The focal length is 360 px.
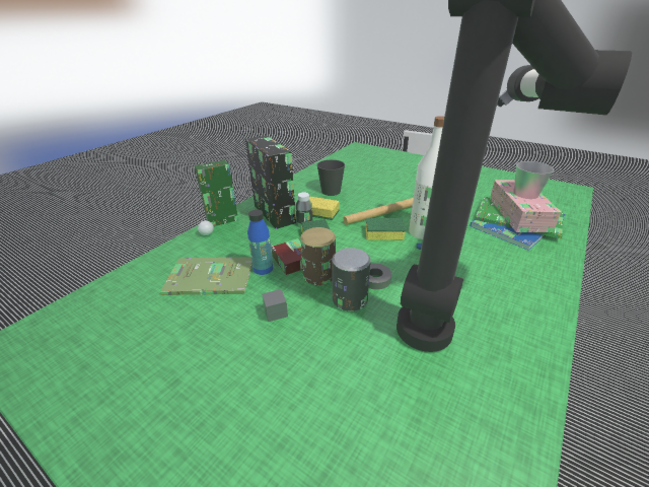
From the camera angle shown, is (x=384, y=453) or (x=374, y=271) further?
(x=374, y=271)

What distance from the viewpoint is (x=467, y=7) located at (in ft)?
1.292

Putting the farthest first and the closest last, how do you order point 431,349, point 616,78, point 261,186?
point 261,186 > point 431,349 > point 616,78

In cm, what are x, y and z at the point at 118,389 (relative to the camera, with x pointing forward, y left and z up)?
(57.7, 33.5, -23.6)

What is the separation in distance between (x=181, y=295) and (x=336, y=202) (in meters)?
0.500

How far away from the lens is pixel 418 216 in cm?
90.8

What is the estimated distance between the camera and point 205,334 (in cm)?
67.1

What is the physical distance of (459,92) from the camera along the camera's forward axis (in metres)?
0.433

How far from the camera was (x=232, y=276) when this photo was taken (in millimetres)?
800

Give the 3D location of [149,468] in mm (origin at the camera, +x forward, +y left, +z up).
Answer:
(476, 234, -301)

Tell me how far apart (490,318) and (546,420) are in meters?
0.207

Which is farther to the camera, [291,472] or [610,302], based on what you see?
[610,302]

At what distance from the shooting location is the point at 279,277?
81.0 cm

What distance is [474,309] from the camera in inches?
28.15

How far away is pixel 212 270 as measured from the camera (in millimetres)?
820

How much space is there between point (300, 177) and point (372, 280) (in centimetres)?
64.3

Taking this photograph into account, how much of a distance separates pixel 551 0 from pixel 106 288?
907 mm
